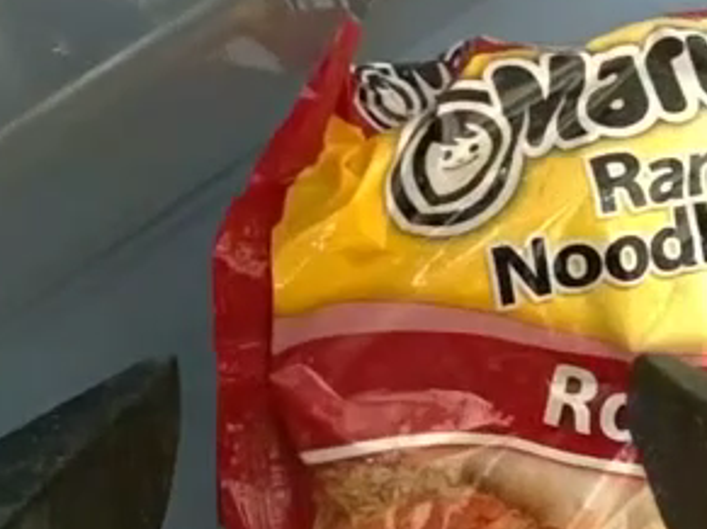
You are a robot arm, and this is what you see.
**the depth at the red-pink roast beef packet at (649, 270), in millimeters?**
around 101 mm

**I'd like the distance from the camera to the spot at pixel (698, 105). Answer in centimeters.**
around 10.6 cm

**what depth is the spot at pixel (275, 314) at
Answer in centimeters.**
around 10.2 cm

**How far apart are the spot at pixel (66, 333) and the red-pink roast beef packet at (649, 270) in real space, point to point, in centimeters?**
around 9.5 cm

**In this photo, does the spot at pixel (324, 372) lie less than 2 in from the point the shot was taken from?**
no

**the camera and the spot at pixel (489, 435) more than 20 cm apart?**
no

